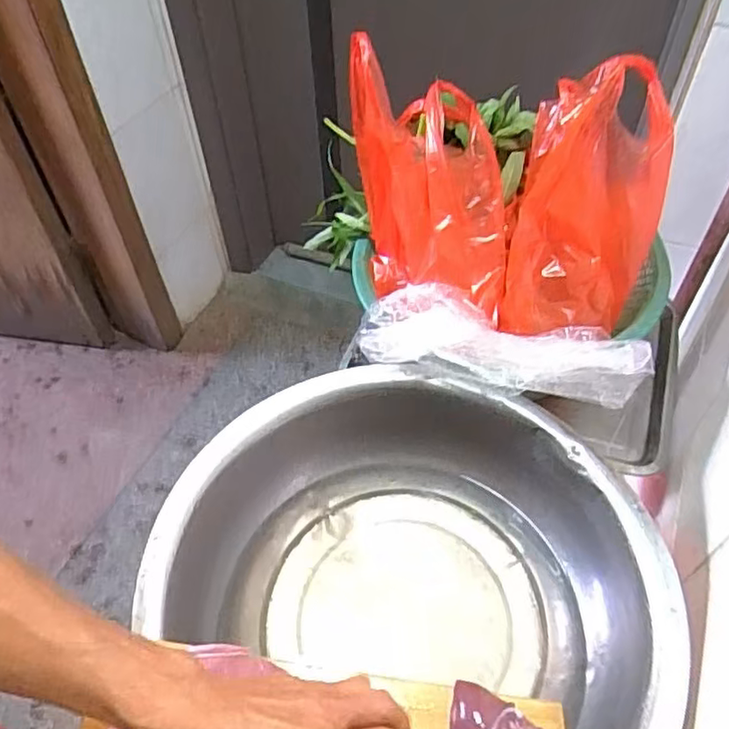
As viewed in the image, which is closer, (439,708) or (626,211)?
(439,708)

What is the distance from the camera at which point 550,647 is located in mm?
576

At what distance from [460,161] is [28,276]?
1.178 m

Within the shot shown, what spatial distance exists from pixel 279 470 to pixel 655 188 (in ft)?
1.567

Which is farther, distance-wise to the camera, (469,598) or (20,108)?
(20,108)

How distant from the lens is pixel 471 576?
0.624m

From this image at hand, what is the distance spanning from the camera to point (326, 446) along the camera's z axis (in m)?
0.683

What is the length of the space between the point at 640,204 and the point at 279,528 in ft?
1.613

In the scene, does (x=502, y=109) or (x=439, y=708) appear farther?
(x=502, y=109)

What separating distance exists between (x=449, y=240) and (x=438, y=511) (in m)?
0.291

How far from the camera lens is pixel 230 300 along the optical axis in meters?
1.585

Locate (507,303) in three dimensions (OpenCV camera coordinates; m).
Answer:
(0.154, -0.065, 0.676)

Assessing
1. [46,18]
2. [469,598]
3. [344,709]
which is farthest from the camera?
[46,18]

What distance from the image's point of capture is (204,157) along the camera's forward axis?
5.220 ft

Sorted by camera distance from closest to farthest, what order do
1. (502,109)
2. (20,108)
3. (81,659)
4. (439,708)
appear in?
(81,659) < (439,708) < (502,109) < (20,108)

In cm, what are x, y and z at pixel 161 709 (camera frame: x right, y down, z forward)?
(-10.3, 17.5, 32.0)

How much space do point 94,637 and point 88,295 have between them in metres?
1.336

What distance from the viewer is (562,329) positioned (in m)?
0.646

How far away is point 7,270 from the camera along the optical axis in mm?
1462

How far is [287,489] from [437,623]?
20.1cm

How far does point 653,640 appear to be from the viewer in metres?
0.489

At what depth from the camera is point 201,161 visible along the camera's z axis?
1587 mm

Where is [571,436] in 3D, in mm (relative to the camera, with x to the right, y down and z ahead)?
(194, 68, 589)
